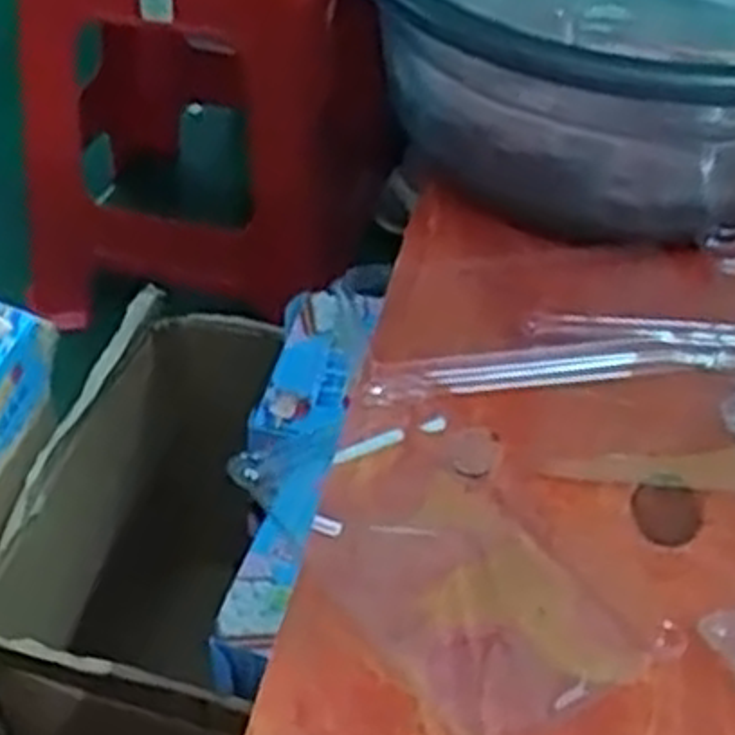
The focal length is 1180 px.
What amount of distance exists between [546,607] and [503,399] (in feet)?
0.299

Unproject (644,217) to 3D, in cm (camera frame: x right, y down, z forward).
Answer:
(10.8, -5.7, 49.7)

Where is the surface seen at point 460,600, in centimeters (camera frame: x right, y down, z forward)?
(3.1, 7.9, 39.3)

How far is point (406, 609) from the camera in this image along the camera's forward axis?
390 mm

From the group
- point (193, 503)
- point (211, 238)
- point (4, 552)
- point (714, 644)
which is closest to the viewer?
point (714, 644)

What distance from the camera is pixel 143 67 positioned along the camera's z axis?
165.1cm

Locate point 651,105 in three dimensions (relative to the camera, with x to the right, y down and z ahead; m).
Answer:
(0.095, -0.087, 0.434)

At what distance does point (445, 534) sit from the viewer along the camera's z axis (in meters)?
0.408

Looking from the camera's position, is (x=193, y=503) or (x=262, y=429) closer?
(x=262, y=429)

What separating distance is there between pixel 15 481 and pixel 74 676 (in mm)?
198

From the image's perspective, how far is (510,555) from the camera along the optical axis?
40.3cm

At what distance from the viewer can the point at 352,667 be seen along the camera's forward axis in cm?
36.2

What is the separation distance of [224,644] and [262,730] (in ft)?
1.136

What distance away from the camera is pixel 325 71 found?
1230mm

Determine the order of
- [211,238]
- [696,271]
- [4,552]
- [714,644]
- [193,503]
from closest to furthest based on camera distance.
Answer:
[714,644]
[696,271]
[4,552]
[193,503]
[211,238]

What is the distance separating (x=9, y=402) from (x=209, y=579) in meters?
0.353

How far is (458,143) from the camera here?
1.688 ft

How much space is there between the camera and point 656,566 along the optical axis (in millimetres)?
397

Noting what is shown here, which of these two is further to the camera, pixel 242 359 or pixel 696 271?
pixel 242 359

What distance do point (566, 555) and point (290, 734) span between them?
11.6cm

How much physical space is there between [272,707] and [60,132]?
1.053m

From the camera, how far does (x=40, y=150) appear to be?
1318 millimetres

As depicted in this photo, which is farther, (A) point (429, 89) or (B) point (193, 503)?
(B) point (193, 503)
